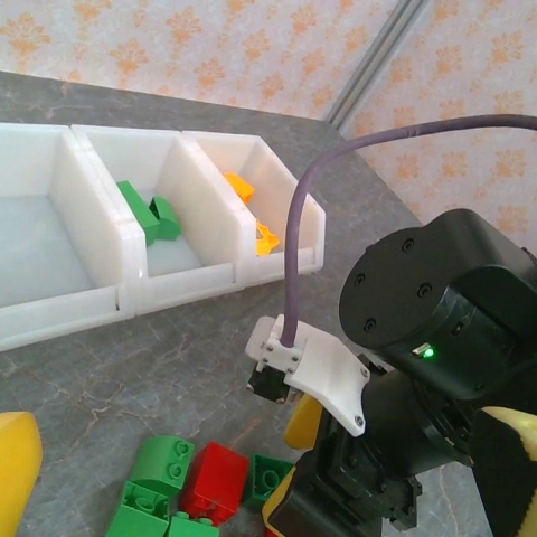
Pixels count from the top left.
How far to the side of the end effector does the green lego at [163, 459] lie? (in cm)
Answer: Close to 5.8 cm left.
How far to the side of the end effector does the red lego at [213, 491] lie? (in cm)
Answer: Close to 2.5 cm left.
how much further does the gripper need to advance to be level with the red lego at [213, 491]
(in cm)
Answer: Looks like 12.5 cm.
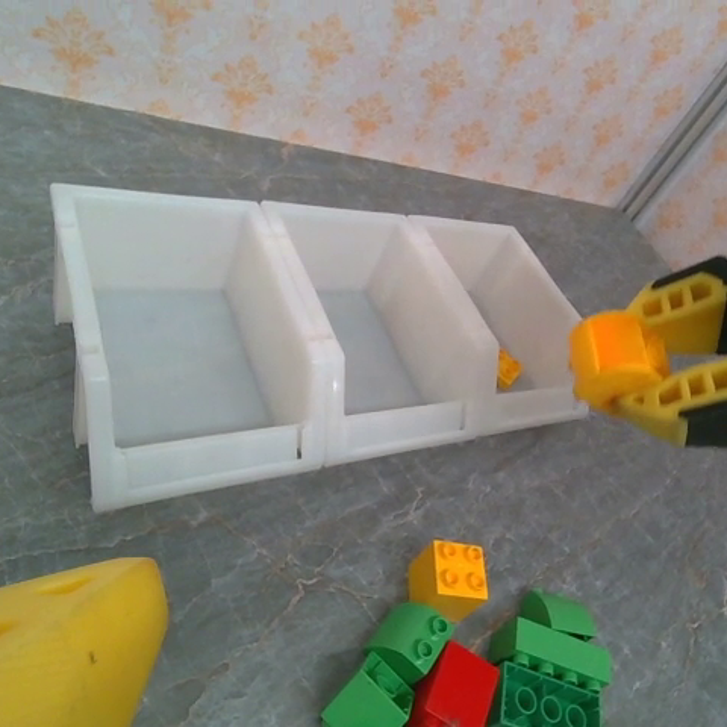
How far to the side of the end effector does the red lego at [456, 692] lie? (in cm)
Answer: Close to 0.3 cm right.
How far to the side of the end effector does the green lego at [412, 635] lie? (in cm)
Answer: Close to 2.0 cm left.
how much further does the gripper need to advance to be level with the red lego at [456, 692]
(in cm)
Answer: Looks like 12.6 cm.
